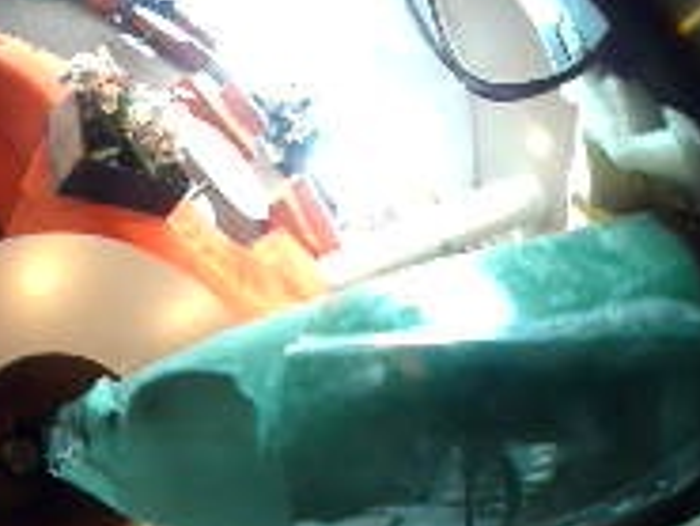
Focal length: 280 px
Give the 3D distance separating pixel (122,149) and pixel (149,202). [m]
~0.204 meters
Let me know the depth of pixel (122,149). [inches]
~27.5 inches
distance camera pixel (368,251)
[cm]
~345.6 centimeters
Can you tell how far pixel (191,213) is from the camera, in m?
~1.365 meters
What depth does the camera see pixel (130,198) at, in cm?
~65.4 centimeters
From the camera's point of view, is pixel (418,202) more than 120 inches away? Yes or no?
yes
